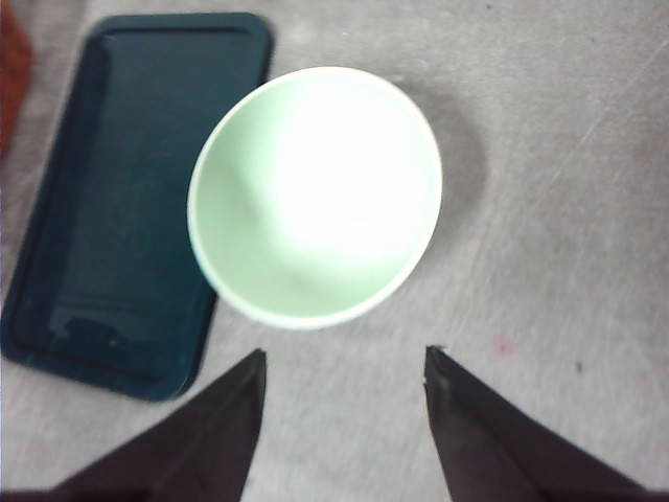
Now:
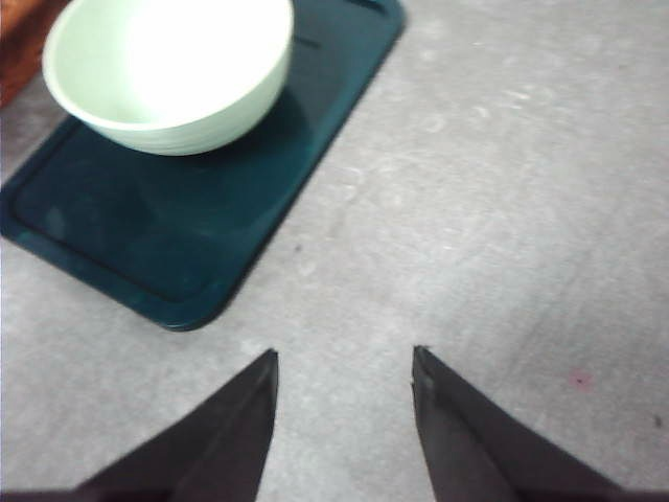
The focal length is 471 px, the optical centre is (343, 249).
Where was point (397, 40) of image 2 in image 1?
[272, 57]
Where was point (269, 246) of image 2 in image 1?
[218, 304]
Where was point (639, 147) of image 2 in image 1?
[520, 94]
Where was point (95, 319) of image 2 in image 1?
[107, 408]
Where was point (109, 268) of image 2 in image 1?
[101, 364]
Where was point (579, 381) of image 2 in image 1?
[502, 348]
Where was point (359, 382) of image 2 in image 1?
[320, 401]
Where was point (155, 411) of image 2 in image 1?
hidden
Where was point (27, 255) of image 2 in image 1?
[41, 371]
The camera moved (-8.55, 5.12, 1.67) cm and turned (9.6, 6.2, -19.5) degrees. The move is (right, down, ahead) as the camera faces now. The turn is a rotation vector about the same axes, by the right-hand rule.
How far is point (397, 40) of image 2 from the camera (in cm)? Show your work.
Same point in image 1: (272, 57)
Lens distortion: small
Corrected for the turn = (272, 57) rotated by (-9.6, -6.2, 19.5) degrees = (278, 120)
Shift in x = 278 - 397 = -119 px
Pixels from centre = 278 - 343 = -65 px
Depth = (focal length * move right - pixels from centre * move ahead) / shift = (471 * (-8.55) - (-65) * 1.67) / (-119) = (-4027.05 - (-108.55)) / (-119) = -3918.5 / (-119) = 32.9 cm
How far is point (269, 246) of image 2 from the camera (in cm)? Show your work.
Same point in image 1: (218, 304)
Lens distortion: small
Corrected for the turn = (218, 304) rotated by (-9.6, -6.2, 19.5) degrees = (132, 331)
Shift in x = 132 - 269 = -137 px
Pixels from centre = 132 - 343 = -211 px
Depth = (focal length * move right - pixels from centre * move ahead) / shift = (471 * (-8.55) - (-211) * 1.67) / (-137) = (-4027.05 - (-352.37)) / (-137) = -3674.68 / (-137) = 26.8 cm
